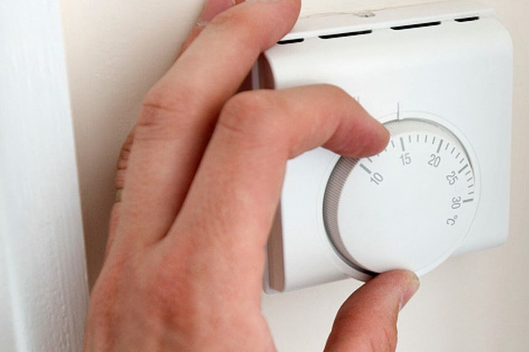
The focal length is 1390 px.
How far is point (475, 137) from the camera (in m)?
0.44
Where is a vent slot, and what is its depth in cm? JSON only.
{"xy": [344, 34], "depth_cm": 42.3}
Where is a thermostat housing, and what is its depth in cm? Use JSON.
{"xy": [422, 119], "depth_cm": 43.2}
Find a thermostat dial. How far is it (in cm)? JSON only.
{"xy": [402, 201], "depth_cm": 43.1}
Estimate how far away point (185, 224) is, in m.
0.38
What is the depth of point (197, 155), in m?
0.40
